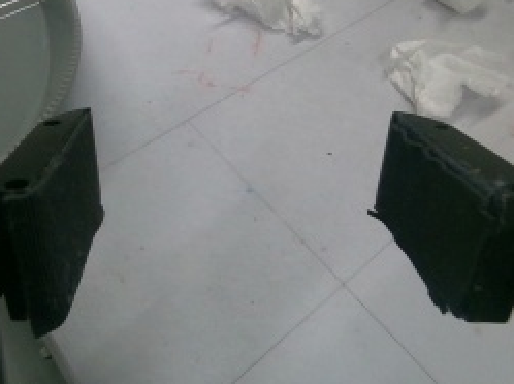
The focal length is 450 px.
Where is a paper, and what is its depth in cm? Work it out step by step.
Position in the image: (436, 69)
Endpoints: (391, 79), (510, 79)
Span in the image = 510 − 391 = 119 px
Real span ≈ 5.6 cm
Depth = focal length × real span / span in the image = 450 × 5.6 / 119 = 21.2 cm
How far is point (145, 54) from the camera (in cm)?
21.6
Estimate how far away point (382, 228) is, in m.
0.175
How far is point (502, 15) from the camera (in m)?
0.243
